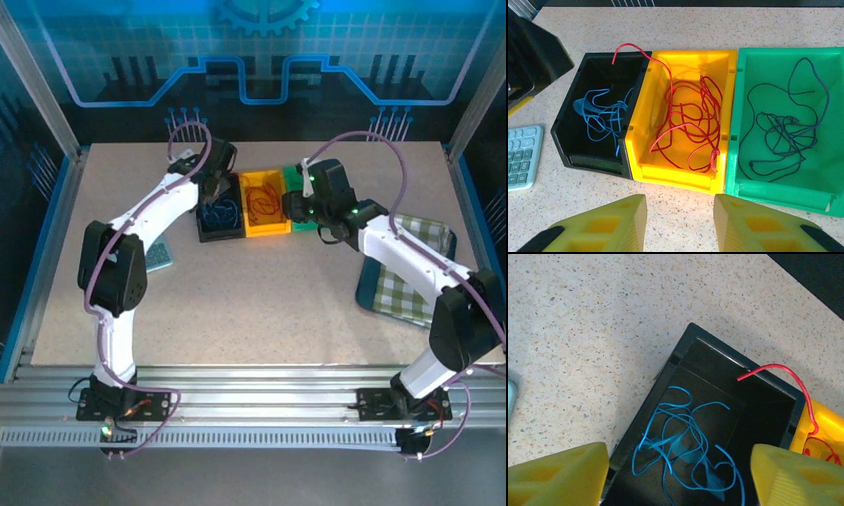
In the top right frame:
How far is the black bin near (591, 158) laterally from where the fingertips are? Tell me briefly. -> Estimate: 123 millimeters left.
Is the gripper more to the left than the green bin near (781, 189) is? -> Yes.
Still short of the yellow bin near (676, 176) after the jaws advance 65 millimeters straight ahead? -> Yes.
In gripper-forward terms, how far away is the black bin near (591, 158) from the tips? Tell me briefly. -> About 174 millimeters, forward only.
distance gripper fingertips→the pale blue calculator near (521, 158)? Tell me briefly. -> Roughly 383 millimeters.
